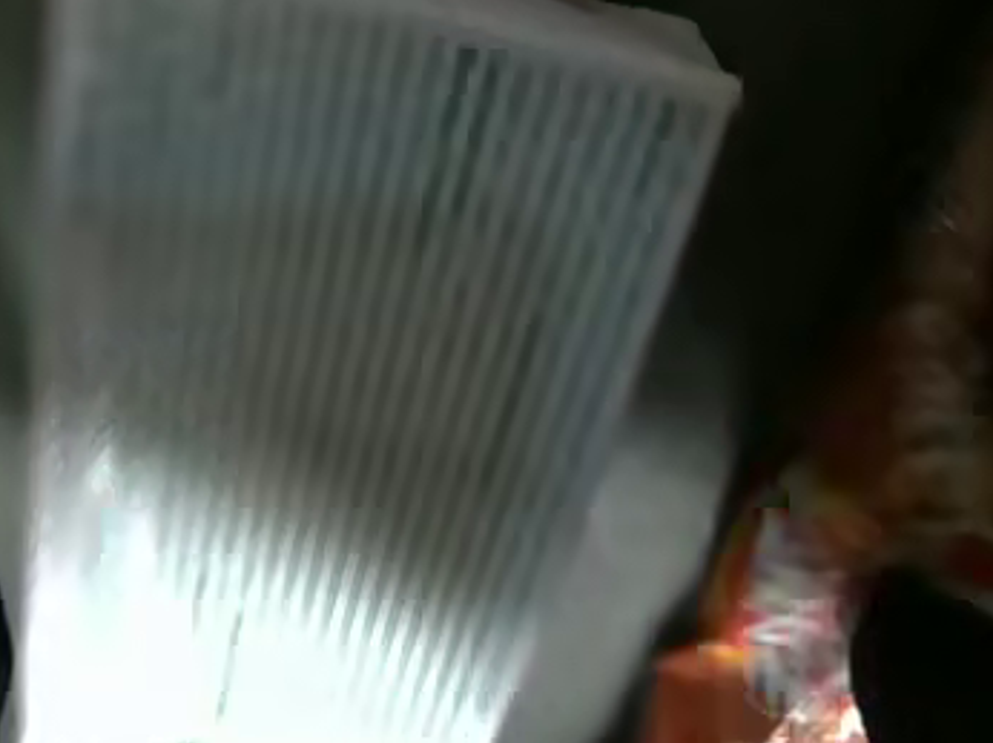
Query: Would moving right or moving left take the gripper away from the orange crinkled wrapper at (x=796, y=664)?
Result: left
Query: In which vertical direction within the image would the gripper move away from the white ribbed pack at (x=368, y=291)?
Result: down
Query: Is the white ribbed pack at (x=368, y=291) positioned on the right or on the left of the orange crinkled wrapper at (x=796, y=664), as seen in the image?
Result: left
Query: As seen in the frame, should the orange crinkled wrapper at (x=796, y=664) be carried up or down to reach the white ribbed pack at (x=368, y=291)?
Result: up
